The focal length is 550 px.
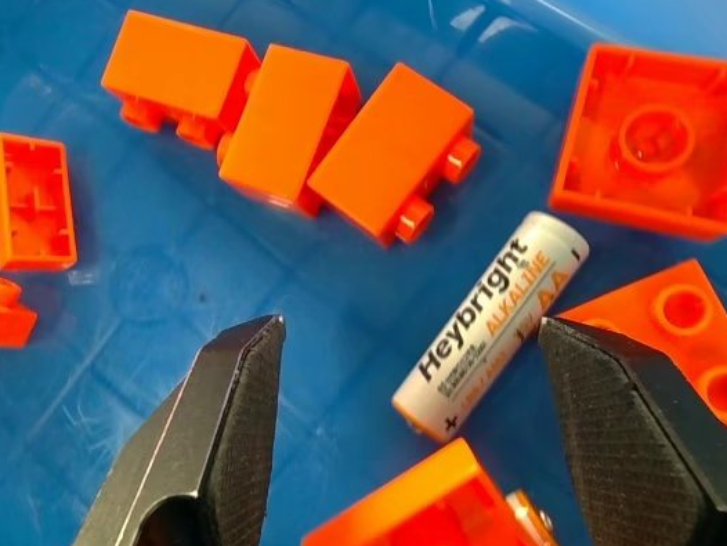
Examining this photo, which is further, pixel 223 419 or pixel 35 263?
pixel 35 263

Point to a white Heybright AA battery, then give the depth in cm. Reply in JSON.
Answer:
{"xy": [491, 325], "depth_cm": 11.8}

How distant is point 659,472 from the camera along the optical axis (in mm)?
66

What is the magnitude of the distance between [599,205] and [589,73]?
0.028 metres

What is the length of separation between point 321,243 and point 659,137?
78mm

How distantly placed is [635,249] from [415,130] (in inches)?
2.23

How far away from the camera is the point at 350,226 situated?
140 mm

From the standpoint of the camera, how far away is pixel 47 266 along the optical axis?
148mm

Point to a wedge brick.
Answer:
(691, 365)

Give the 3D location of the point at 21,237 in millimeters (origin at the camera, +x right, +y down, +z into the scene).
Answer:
(-94, -10, 145)

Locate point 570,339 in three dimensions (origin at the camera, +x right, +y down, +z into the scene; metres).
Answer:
(0.034, 0.011, 0.092)

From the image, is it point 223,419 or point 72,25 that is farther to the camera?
point 72,25

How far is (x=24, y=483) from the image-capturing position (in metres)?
0.146

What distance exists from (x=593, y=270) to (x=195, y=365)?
0.305 ft

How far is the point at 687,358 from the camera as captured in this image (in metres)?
0.106

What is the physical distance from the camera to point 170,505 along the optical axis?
57 mm

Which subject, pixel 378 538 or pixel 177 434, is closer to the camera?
pixel 177 434

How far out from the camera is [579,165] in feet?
0.382

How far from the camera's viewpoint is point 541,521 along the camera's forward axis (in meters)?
0.114
